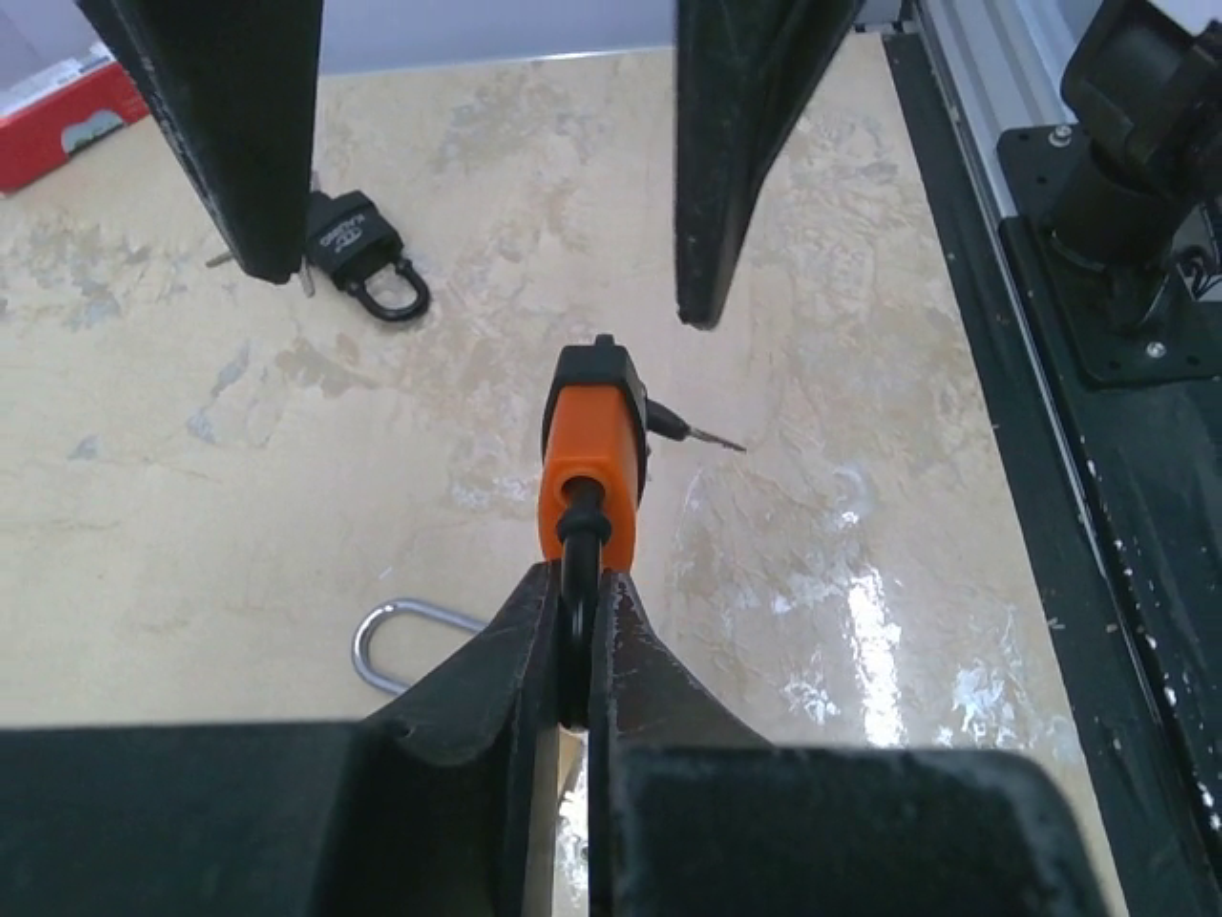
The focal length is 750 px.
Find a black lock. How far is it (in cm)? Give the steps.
Pixel: (354, 243)
Edge pixels: (336, 284), (393, 227)
Span in the image = √((393 − 336)² + (284 − 227)²) = 81 px
Actual span ≈ 5.1 cm
Depth = focal length × actual span ÷ span in the image = 750 × 5.1 ÷ 81 = 47.2 cm
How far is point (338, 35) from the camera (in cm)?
60.6
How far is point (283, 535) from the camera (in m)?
0.401
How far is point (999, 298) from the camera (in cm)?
43.9
